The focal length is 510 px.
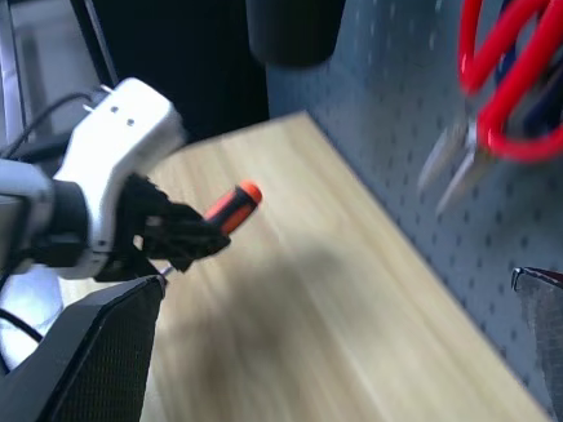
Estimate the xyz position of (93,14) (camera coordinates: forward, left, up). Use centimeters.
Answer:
(66.2, 23.7, 24.7)

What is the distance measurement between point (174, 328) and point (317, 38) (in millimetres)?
238

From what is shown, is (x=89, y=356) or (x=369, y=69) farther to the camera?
(x=369, y=69)

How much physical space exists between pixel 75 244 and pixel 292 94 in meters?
0.40

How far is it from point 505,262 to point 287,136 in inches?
11.64

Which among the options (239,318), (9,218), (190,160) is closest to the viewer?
(9,218)

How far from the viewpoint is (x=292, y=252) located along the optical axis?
17.59 inches

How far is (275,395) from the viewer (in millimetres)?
354

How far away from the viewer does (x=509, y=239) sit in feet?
1.05

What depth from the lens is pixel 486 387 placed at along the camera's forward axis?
1.143 feet

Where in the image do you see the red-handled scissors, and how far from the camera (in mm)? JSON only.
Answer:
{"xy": [537, 48], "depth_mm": 181}

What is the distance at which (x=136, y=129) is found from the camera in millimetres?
297

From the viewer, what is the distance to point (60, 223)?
278mm

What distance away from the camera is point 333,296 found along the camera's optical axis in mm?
411

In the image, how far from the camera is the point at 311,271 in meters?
0.43

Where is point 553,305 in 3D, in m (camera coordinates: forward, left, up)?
(0.089, -0.049, -0.017)

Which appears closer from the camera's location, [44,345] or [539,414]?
[44,345]

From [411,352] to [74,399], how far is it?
33.9 cm
